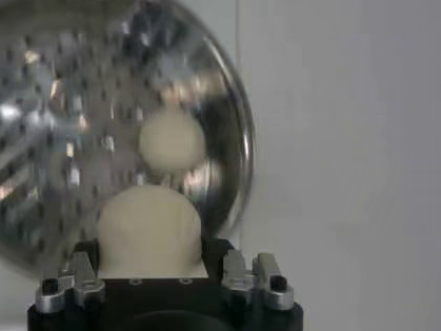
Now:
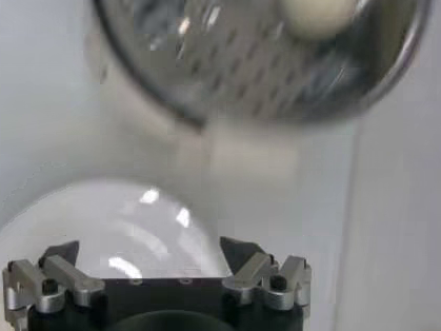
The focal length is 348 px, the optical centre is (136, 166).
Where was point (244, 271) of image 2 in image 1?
on the gripper
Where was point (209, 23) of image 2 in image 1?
[71, 180]
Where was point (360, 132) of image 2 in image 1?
[241, 231]
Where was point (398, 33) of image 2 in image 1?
[234, 178]
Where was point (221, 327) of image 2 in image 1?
on the gripper
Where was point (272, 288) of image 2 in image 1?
on the gripper
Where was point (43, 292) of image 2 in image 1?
on the gripper
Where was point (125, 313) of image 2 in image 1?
on the gripper
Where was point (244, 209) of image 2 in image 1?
hidden
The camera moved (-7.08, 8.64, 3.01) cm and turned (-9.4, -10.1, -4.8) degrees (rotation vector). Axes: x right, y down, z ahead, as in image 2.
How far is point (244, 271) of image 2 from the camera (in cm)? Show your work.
Same point in image 1: it moves with the camera, so can't triangulate
Depth by eye ≈ 16.7 cm
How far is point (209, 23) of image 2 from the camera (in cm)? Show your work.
Same point in image 1: (71, 180)
Lens distortion: small
Corrected for the turn = (71, 180) rotated by (9.4, 10.1, 4.8) degrees = (134, 120)
Shift in y = 120 - 23 = 97 px
Pixels from centre = 120 - 166 = -46 px
Depth = (focal length · move down - pixels from centre · move ahead) / shift = (348 · 8.64 - (-46) · 3.01) / 97 = (3006.72 - (-138.46)) / 97 = 3145.18 / 97 = 32.4 cm
